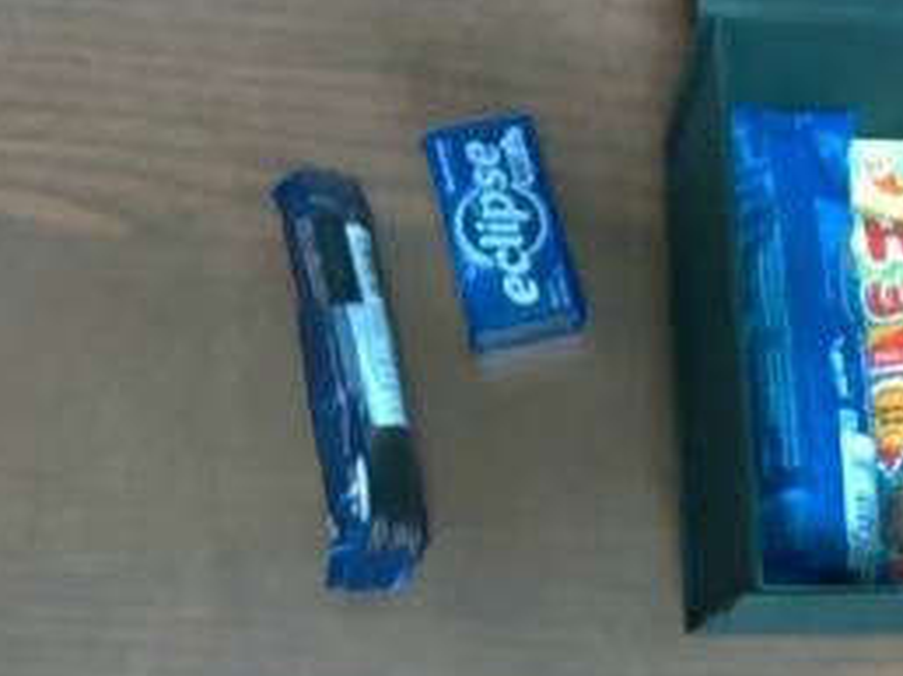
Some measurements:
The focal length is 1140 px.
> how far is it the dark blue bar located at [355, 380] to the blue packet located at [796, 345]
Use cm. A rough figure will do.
14
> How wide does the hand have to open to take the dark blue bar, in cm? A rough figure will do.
3
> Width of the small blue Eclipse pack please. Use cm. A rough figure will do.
4
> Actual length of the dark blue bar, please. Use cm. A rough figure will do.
14
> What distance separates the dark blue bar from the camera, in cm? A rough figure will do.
35
